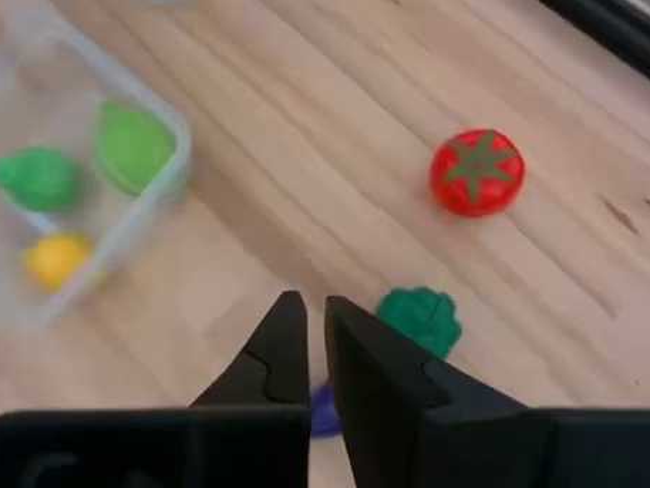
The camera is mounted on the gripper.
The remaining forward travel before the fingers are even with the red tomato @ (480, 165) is 18 centimetres.
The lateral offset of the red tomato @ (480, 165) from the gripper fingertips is 12 centimetres to the right.
